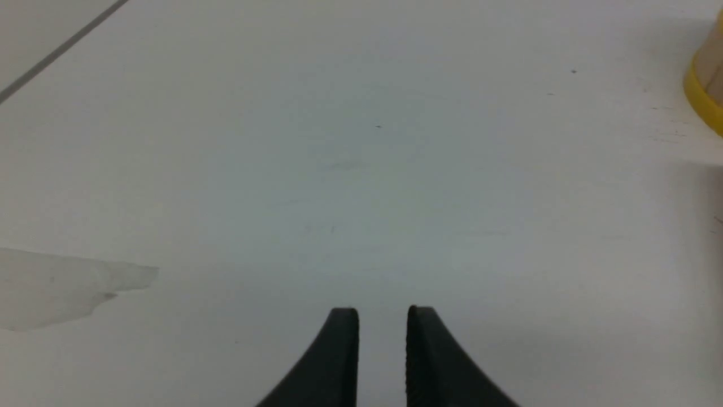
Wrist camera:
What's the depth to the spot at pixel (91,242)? approx. 280 millimetres
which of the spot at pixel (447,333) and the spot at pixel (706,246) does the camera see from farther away the spot at pixel (706,246)
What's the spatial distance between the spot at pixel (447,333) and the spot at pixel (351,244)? approx. 190 millimetres
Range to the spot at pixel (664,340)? approx. 251 millimetres
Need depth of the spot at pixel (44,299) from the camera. approx. 253 millimetres
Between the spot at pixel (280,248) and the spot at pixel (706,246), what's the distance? approx. 244 millimetres
